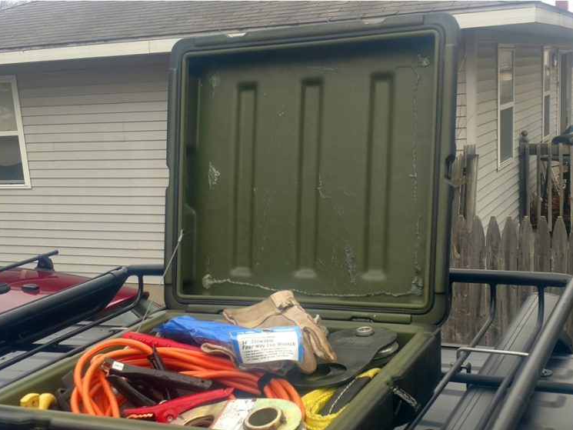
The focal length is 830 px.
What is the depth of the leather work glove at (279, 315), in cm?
260.7
